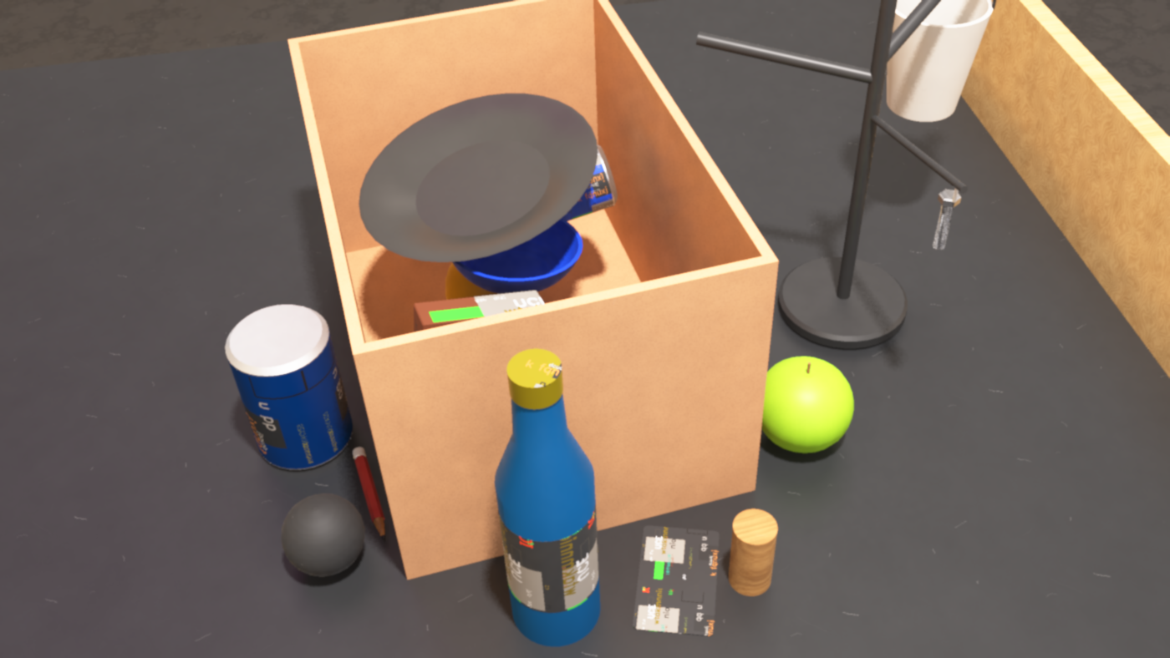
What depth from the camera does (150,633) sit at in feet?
2.57

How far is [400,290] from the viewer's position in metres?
1.03

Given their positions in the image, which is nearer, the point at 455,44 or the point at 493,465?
the point at 493,465

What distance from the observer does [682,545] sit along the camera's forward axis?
0.82m

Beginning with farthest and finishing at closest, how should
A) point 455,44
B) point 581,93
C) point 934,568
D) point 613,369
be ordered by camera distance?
point 581,93, point 455,44, point 934,568, point 613,369

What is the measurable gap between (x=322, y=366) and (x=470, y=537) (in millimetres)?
164

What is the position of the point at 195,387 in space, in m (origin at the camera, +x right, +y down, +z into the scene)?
(-0.321, 0.048, 0.954)

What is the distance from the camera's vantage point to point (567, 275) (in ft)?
3.40

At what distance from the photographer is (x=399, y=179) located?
2.970ft

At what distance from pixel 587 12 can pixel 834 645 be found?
1.798 feet

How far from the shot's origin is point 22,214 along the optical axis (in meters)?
1.14

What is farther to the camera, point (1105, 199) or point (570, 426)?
point (1105, 199)

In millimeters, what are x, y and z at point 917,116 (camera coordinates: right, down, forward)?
(278, -178, 968)

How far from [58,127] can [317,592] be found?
714 millimetres

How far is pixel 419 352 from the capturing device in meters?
0.67

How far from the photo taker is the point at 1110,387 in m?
0.92

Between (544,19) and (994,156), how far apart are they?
48.4 cm
